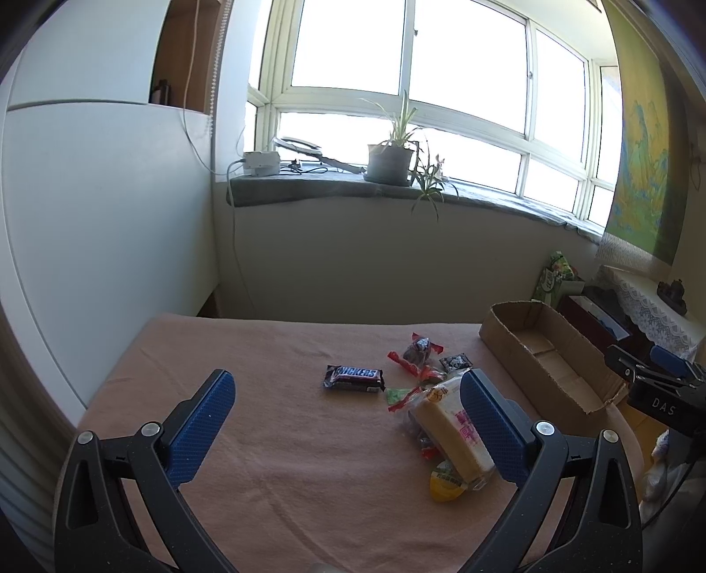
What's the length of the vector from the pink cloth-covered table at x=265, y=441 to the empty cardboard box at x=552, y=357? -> 491 mm
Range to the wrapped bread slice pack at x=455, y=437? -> 220 mm
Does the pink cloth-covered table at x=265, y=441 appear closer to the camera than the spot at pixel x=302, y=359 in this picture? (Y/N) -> Y
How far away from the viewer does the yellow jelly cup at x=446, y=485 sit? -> 203 mm
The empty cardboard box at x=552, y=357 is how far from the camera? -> 390 mm
